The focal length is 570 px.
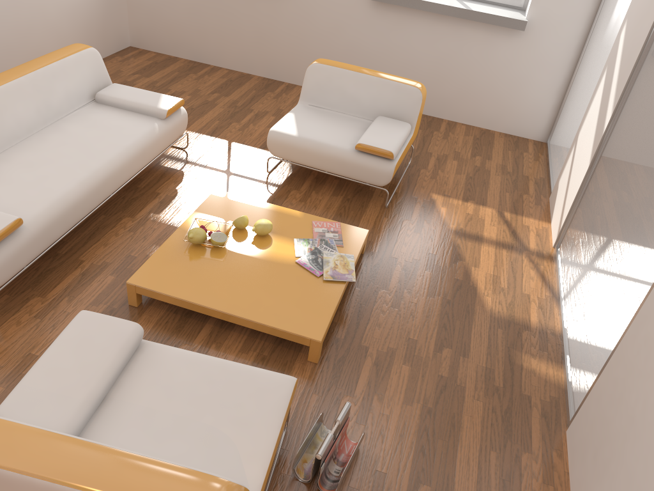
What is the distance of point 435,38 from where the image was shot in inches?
197

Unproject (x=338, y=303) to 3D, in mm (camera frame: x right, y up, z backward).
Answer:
(56, -294, -2853)

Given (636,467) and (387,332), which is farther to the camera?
(387,332)

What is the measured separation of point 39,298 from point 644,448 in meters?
2.65

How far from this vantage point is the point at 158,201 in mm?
3632

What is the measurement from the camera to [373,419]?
247 cm

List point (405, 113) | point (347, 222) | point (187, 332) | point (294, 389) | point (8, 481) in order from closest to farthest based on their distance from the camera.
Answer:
point (8, 481) < point (294, 389) < point (187, 332) < point (347, 222) < point (405, 113)

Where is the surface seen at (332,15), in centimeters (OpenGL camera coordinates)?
(5, 209, -515)

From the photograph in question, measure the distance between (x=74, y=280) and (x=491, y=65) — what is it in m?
3.87

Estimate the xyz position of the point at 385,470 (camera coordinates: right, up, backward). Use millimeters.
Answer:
(235, -903, -2277)

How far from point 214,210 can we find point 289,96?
7.68 feet

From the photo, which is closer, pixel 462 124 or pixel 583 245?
pixel 583 245

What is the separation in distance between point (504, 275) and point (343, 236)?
1.02 m

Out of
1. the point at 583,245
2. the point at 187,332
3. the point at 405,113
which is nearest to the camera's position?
the point at 187,332

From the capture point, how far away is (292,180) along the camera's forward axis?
4064mm

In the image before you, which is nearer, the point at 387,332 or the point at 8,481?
the point at 8,481

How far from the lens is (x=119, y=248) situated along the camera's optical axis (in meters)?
3.20

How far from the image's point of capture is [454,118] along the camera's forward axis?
210 inches

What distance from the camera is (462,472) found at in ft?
7.59

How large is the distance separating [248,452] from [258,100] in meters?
3.88

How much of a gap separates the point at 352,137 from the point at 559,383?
2069 mm

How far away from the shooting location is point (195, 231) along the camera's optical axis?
9.85 ft

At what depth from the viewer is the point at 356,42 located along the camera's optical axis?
5.22 metres
